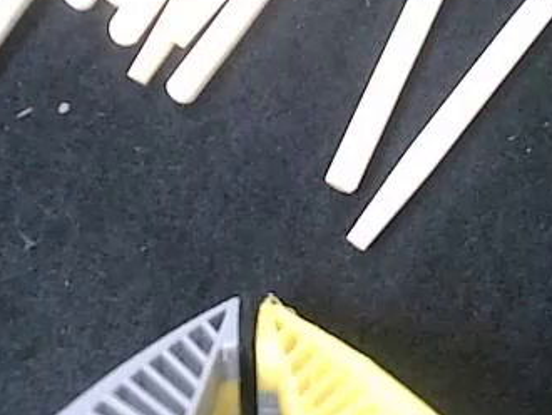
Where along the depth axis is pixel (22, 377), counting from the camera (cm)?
13 centimetres.
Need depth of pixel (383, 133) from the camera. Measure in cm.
14 centimetres.
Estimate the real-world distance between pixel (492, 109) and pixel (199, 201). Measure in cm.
5 centimetres.
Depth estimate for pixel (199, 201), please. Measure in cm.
14 centimetres.
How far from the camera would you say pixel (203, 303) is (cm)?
13 centimetres.
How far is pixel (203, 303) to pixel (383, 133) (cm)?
4 centimetres.
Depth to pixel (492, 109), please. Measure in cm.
14 centimetres.
